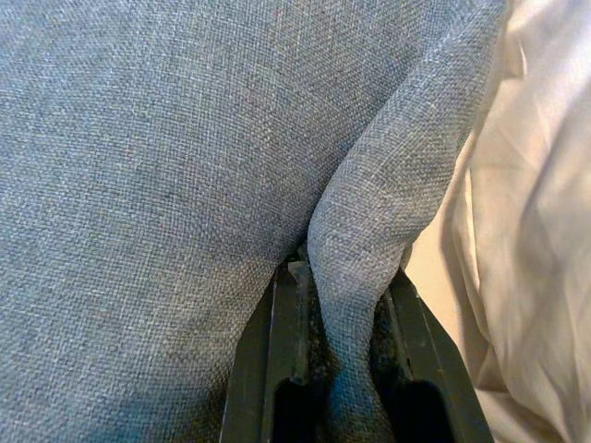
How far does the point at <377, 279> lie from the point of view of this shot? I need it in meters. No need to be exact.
~0.07 m.
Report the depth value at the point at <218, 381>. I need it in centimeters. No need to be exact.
~8 cm.
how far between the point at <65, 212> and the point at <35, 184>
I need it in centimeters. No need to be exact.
~1 cm.
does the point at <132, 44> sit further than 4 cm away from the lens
Yes.
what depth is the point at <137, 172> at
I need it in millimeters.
~78 mm.
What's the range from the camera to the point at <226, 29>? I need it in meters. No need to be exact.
~0.09 m.
